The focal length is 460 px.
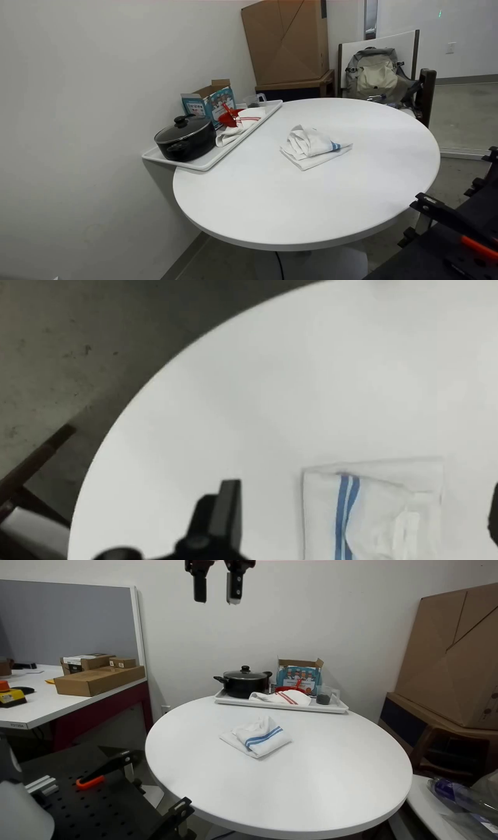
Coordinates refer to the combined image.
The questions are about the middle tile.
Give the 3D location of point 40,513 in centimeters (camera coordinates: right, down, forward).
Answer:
(-44.6, 20.1, 99.8)

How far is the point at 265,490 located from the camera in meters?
0.60

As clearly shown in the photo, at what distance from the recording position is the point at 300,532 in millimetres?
616

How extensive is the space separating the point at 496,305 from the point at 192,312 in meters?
0.89

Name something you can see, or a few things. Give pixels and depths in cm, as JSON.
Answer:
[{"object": "white towel", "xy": [322, 519], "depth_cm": 60.7}]

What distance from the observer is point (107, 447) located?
0.59 m

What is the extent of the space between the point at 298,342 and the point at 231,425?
0.13 m

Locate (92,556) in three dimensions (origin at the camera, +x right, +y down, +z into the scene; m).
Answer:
(-0.216, 0.190, 0.637)

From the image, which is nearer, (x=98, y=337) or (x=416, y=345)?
(x=416, y=345)

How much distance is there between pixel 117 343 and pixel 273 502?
88.4cm

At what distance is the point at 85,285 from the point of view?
4.211 feet

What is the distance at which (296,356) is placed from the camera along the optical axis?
555 millimetres

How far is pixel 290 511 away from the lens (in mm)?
606

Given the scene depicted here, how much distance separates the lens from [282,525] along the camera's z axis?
612mm

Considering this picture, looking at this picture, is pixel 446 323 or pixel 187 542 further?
pixel 446 323

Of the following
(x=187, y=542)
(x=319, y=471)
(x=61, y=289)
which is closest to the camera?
(x=187, y=542)

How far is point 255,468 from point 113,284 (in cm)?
89.2

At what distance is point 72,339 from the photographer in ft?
4.35
